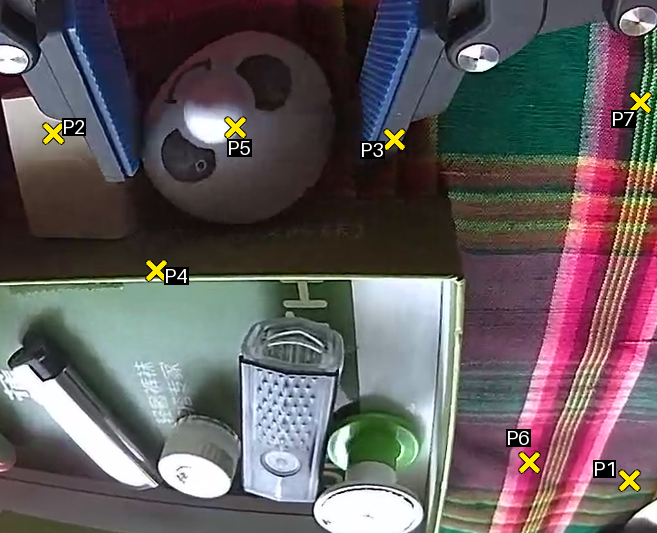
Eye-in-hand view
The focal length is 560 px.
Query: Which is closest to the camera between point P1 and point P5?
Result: point P5
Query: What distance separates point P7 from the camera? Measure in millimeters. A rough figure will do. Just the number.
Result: 121
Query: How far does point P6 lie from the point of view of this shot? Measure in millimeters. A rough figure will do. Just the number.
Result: 192
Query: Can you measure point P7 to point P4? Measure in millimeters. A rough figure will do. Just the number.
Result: 125
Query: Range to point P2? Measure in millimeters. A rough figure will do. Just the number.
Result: 120
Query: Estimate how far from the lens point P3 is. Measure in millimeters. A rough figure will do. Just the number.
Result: 109
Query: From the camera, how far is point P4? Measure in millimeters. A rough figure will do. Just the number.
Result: 121
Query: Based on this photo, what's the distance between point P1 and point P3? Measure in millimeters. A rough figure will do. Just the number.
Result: 180
